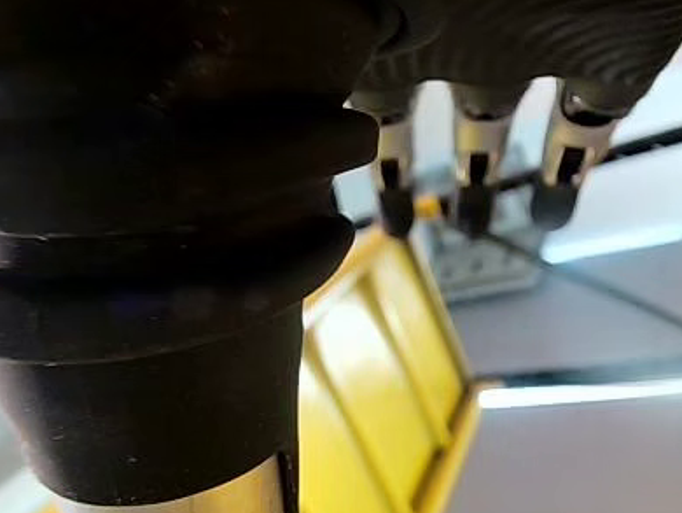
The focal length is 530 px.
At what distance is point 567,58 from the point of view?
97 mm

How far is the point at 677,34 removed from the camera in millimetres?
92

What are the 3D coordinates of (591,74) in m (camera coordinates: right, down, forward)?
(0.049, -0.036, 0.102)

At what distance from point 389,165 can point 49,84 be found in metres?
0.11

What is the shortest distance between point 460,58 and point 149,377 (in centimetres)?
7.6

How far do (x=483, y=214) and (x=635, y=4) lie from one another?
0.346 ft

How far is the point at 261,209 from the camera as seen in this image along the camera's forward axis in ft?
0.21

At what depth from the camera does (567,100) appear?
12.3 cm

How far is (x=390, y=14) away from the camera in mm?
69

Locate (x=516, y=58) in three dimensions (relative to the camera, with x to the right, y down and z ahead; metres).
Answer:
(0.033, -0.037, 0.098)

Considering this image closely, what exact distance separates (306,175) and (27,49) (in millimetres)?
28

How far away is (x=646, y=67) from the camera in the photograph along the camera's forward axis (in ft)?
0.33

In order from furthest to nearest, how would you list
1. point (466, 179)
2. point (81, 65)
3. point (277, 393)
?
1. point (466, 179)
2. point (277, 393)
3. point (81, 65)

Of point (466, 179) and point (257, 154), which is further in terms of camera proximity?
point (466, 179)

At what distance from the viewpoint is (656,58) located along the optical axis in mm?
99

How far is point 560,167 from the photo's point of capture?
0.15m

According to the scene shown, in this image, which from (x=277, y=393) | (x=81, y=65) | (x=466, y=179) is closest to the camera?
(x=81, y=65)

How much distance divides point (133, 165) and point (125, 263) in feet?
0.04

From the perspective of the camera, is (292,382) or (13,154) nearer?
(13,154)

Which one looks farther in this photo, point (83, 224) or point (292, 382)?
point (292, 382)

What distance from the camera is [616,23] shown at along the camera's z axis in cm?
8.7

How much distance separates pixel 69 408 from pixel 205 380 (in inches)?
0.59

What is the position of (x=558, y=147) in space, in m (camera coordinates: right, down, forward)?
(0.060, -0.030, 0.143)
